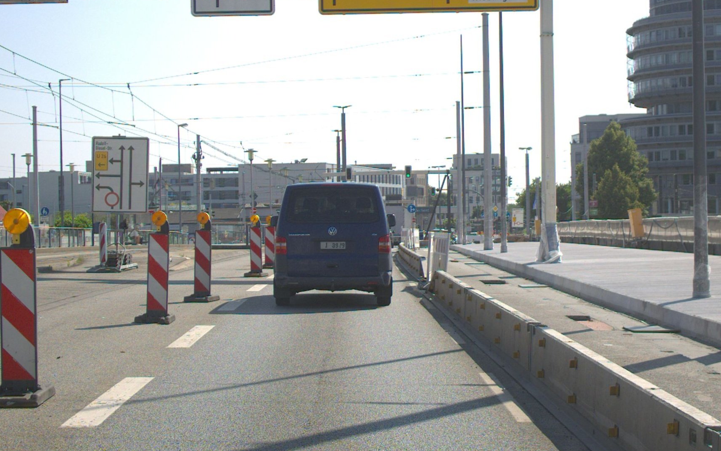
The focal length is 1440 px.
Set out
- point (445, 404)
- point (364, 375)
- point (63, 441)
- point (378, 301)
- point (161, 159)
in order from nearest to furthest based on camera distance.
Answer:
point (63, 441), point (445, 404), point (364, 375), point (378, 301), point (161, 159)

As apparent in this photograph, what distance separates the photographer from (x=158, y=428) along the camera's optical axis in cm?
993

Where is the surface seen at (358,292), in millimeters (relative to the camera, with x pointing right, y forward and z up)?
(-23, 21765, -1000)

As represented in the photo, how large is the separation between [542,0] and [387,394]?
2749cm

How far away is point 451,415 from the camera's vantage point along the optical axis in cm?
1060

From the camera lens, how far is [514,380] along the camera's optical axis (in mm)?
12782

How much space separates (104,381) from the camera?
1259 cm

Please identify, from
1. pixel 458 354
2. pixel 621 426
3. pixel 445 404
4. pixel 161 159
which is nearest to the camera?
pixel 621 426

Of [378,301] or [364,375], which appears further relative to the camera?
[378,301]

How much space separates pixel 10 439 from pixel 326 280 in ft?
40.7

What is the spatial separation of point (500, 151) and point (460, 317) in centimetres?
3933

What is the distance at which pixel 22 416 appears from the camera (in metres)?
10.6

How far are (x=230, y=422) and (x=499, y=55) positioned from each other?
164 feet

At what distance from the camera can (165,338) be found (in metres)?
16.9

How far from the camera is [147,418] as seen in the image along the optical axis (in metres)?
10.5

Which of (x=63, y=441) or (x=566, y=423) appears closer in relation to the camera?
(x=63, y=441)

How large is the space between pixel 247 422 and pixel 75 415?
1339 millimetres

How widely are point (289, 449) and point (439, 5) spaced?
29.8 meters

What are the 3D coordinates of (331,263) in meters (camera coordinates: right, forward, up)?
(-0.44, 21.69, -0.58)

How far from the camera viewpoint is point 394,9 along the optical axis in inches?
1497

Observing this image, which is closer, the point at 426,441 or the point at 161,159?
the point at 426,441

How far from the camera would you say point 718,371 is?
1362cm

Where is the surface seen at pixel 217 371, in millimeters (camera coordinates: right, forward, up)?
(-1336, 13433, -1349)
